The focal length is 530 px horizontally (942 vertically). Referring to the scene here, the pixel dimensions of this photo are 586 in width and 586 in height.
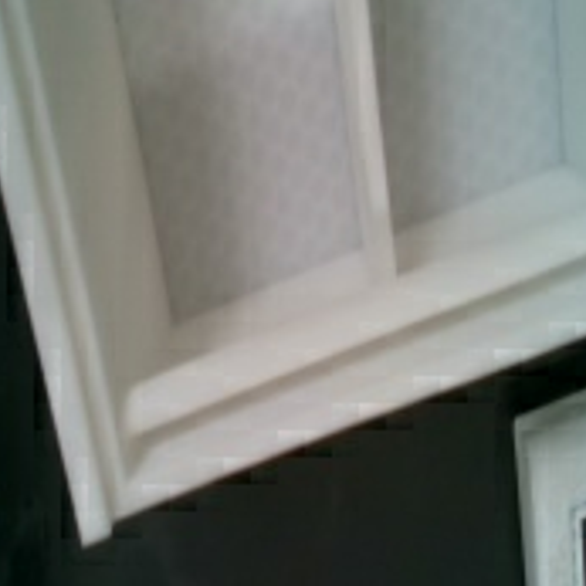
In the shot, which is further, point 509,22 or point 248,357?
point 509,22

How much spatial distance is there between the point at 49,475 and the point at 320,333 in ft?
0.37

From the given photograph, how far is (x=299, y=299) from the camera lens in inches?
6.39

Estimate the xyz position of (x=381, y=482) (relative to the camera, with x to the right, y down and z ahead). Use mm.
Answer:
(30, 36, 183)

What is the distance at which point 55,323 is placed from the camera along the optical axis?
0.11 m

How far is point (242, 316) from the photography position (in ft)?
0.54

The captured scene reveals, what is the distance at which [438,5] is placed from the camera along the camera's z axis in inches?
6.09

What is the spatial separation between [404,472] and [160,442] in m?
0.09

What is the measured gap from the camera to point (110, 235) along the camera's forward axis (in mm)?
127

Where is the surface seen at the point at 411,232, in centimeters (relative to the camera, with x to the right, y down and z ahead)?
(3.7, -1.1, 16.6)

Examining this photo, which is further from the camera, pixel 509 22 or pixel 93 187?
pixel 509 22

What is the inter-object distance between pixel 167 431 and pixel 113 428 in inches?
0.46

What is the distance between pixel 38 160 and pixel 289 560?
0.386 ft

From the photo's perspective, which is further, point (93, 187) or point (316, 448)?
point (316, 448)

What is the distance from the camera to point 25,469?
0.586ft

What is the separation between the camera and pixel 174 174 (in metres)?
0.16

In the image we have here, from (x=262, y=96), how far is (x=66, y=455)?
79mm

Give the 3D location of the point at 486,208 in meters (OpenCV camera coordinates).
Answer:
(0.059, -0.015, 0.164)

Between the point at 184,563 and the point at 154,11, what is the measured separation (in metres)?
0.10

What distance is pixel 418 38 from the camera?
0.16 meters

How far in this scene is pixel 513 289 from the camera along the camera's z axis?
11.4cm
